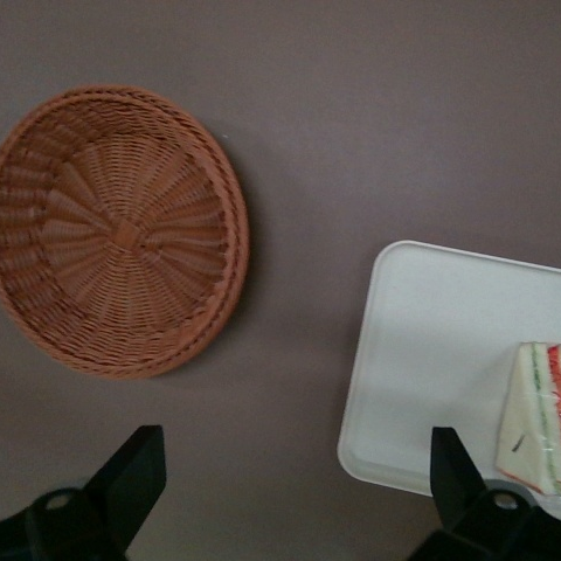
1. The basket at pixel (115, 227) is the target. How far do I shift sideways and vertically to align?
The move is 22.6 cm to the left and 6.1 cm up.
2. Would the basket at pixel (115, 227) remain out ahead of the end effector after it moves 82 cm forward?
no
3. How far do the arm's fingertips sit from the tray at pixel (449, 329)?
Distance is 33.4 cm.
4. How far is the sandwich at pixel (546, 415) from where the fingertips are?
The sandwich at pixel (546, 415) is 33.9 cm away.
